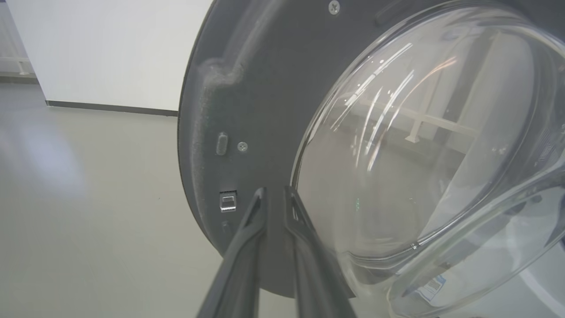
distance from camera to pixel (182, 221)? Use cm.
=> 67.2 cm
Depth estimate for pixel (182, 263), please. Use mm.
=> 557 mm
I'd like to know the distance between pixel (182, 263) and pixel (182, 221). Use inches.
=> 5.7 in
